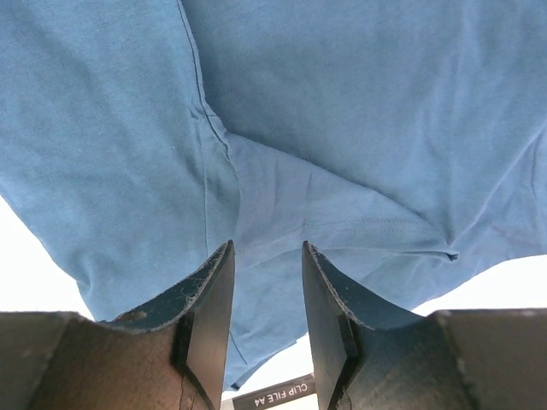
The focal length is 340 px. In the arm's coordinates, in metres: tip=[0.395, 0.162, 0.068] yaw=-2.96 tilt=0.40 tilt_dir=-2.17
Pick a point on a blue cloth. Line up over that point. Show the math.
Blue cloth: pixel (369, 130)
Spot straight below the gripper: (252, 218)
Error right in the image: about 0.078 m
Error up in the image: about 0.028 m
Image right, in the arm's axes = (cos(yaw), sin(yaw)) = (cos(-2.96), sin(-2.96)) = (-0.984, -0.181)
Image up, in the arm's axes = (-sin(yaw), cos(yaw)) = (0.181, -0.984)
Move = error right * image right + error up * image up = 0.078 * (-0.984, -0.181) + 0.028 * (0.181, -0.984) = (-0.072, -0.042) m
Target = tip + move = (0.395, 0.162) + (-0.072, -0.042) = (0.323, 0.120) m
Length of the move = sqrt((-0.072)^2 + (-0.042)^2) = 0.083 m
Lined up already (within 0.02 m)? 0.083 >= 0.02, so no
